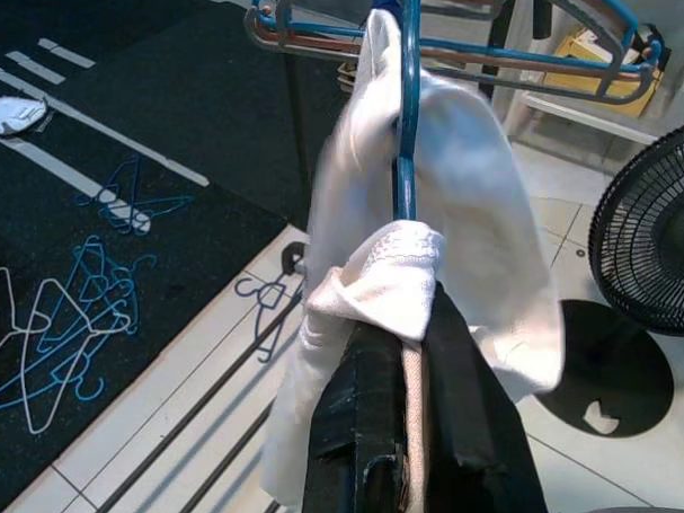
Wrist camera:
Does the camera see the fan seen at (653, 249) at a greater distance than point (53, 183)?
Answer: no
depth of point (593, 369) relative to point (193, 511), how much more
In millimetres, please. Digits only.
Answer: 149
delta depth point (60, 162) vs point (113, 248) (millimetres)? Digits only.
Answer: 180
